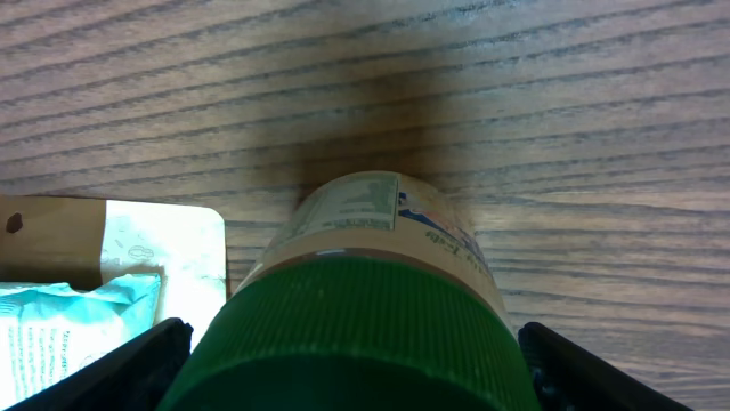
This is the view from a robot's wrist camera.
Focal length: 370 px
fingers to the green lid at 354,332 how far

4.2 centimetres

